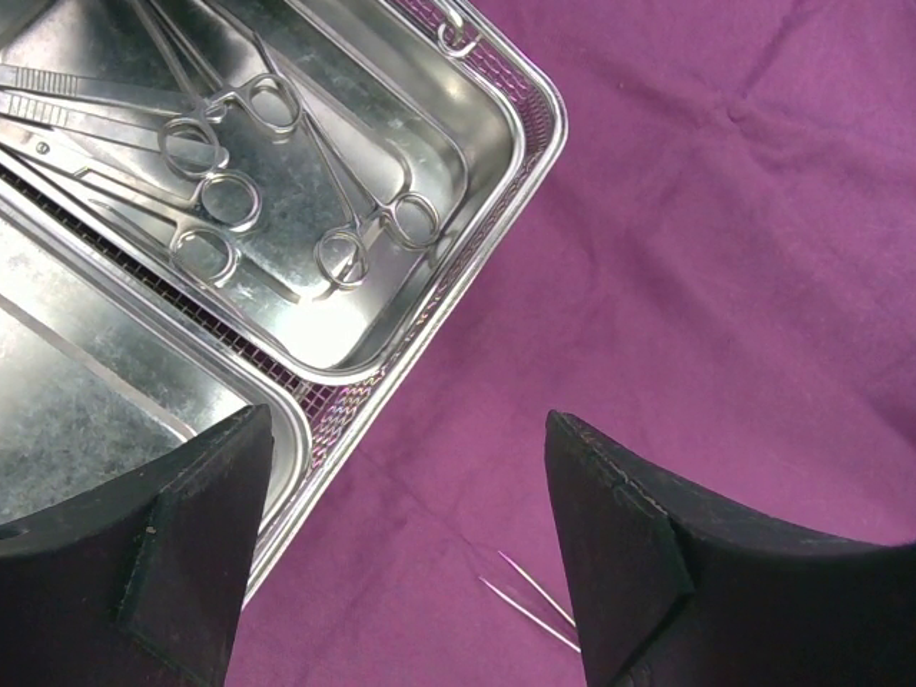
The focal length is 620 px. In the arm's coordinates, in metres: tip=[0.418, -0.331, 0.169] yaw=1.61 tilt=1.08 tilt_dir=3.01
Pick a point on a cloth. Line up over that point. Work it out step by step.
Cloth: at (747, 292)
Where the gripper would land: (337, 435)
Offset right in the picture ≈ 0.270 m
Offset up in the picture ≈ 0.095 m
Picture right, in the arm's axes = (cos(yaw), sin(yaw)) = (cos(1.61), sin(1.61)) = (-0.039, 0.999)
Picture up, in the arm's axes = (-sin(yaw), cos(yaw)) = (-0.999, -0.039)
Move = offset right × picture right + offset up × picture up = 0.270 × (-0.039, 0.999) + 0.095 × (-0.999, -0.039) = (-0.105, 0.266) m
Goal = tip + move = (0.418, -0.331) + (-0.105, 0.266) = (0.313, -0.065) m
Distance to move = √((-0.105)² + 0.266²) = 0.286 m
Already lined up (within 0.02 m)? 0.286 ≥ 0.02, so no
